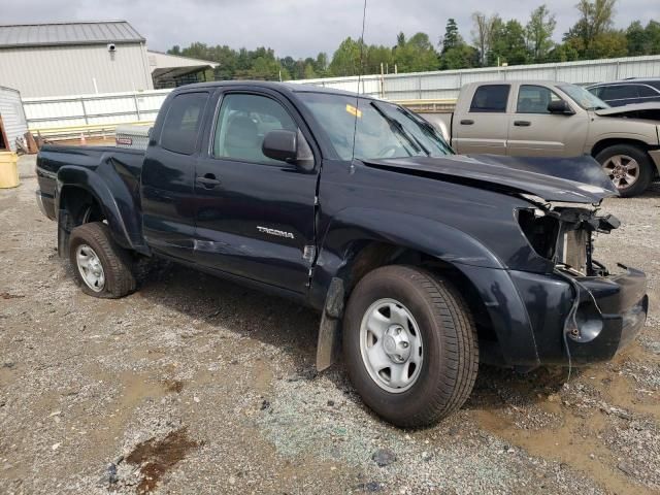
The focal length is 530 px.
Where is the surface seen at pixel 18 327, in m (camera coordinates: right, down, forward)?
(-2.59, 0.66, 4.37)

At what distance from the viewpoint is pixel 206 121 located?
12.7 feet

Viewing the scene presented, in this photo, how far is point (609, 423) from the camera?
2830 millimetres

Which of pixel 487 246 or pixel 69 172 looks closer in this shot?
pixel 487 246

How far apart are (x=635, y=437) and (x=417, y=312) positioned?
1306mm

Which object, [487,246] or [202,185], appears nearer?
[487,246]

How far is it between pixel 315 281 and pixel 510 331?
1181 millimetres

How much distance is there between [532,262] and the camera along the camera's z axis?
8.03 ft

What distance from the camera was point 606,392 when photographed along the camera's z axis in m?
3.11

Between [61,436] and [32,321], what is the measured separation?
2.00 meters

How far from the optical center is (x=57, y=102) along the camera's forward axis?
2298 cm

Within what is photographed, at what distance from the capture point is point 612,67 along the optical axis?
20938 millimetres

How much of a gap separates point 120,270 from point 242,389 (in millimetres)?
2091

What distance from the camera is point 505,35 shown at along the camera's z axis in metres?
62.0

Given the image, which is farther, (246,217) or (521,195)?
(246,217)

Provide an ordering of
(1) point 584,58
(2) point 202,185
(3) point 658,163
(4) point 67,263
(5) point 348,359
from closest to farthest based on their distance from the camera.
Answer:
(5) point 348,359
(2) point 202,185
(4) point 67,263
(3) point 658,163
(1) point 584,58

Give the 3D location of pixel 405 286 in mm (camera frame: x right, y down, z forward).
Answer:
(388, 198, 2693)

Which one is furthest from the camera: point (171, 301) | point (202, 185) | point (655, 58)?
point (655, 58)

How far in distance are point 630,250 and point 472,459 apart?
13.9ft

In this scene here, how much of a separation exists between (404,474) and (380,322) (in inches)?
30.6

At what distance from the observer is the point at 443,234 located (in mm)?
2598

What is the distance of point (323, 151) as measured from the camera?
3.18m

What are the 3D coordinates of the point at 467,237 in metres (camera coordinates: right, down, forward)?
(0.67, -0.05, 2.55)
